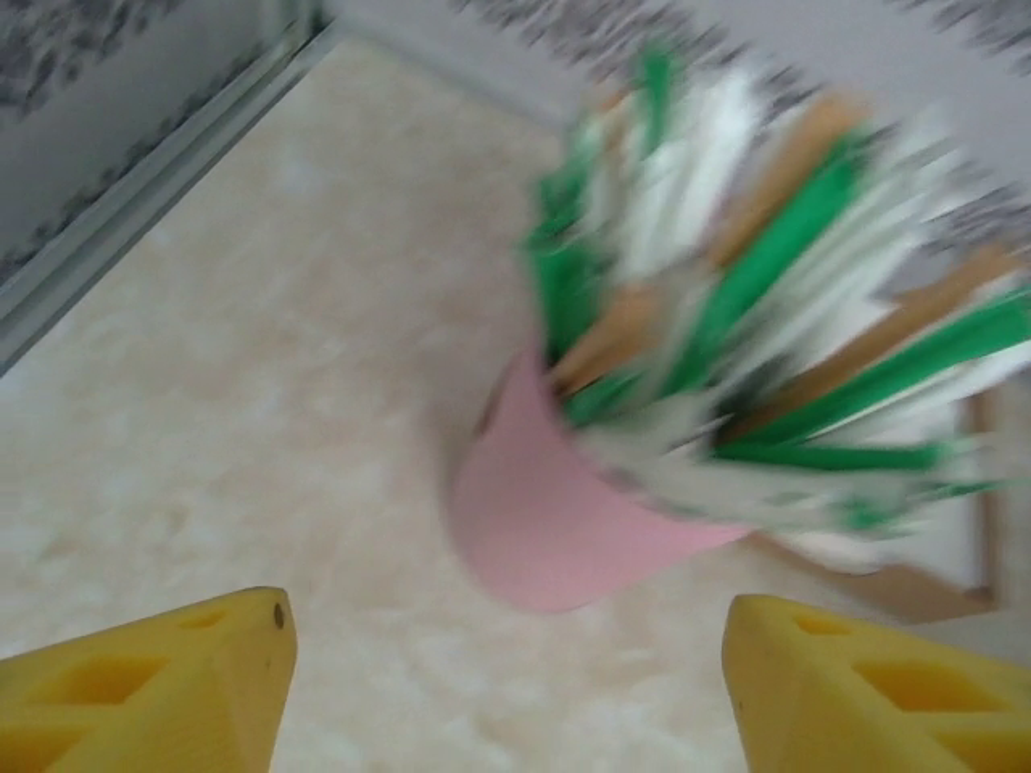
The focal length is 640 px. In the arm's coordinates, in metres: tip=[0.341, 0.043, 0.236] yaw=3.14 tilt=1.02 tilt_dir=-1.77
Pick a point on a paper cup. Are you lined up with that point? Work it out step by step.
Paper cup: pixel (550, 535)
Where the gripper would land, going straight down: (356, 714)
Gap right in the picture ≈ 0.055 m
Gap up in the picture ≈ 0.057 m
Picture right, in the arm's axes = (cos(yaw), sin(yaw)) = (cos(3.14), sin(3.14)) = (-1.000, 0.002)
Picture up, in the arm's axes = (-sin(yaw), cos(yaw)) = (-0.002, -1.000)
Move = gap right × picture right + gap up × picture up = 0.055 × (-1.000, 0.002) + 0.057 × (-0.002, -1.000) = (-0.055, -0.057) m
New position = tip + move = (0.341, 0.043) + (-0.055, -0.057) = (0.286, -0.014) m
Length of the move = √((-0.055)² + (-0.057)²) = 0.079 m
Lined up (within 0.02 m)? 0.079 ≥ 0.02, so no
